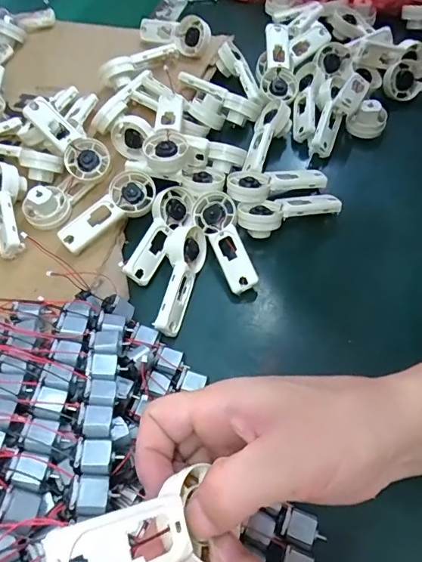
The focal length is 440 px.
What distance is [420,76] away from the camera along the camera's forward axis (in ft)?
1.53

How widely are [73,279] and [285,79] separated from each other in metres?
0.30

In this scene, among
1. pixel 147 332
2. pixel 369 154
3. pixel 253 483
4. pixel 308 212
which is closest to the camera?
pixel 253 483

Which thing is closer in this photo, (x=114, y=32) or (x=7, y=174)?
(x=7, y=174)

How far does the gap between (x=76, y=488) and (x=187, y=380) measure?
10.7 centimetres

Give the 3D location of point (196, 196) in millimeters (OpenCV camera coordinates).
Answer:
(-13, -76, 398)

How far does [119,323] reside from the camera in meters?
0.32

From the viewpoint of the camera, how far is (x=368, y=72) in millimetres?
465

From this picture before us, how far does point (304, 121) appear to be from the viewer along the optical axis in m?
0.45

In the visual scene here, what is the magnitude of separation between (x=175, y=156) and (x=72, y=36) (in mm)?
301

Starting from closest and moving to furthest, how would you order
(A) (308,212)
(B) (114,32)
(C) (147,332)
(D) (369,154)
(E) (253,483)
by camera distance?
(E) (253,483) < (C) (147,332) < (A) (308,212) < (D) (369,154) < (B) (114,32)

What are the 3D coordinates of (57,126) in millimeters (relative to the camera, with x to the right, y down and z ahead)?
(-140, -142, 406)

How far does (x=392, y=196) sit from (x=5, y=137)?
390 millimetres

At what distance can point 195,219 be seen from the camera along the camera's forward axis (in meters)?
0.40

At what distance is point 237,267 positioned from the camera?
14.39 inches

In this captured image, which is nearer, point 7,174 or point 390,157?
point 7,174

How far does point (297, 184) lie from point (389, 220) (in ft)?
0.29

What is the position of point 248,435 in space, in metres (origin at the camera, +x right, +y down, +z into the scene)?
(0.016, 0.068, 0.195)

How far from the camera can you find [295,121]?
46.5cm

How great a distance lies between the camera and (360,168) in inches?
17.30

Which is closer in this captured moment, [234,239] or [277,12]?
[234,239]

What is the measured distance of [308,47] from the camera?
0.48 m

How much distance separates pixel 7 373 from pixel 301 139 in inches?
13.56
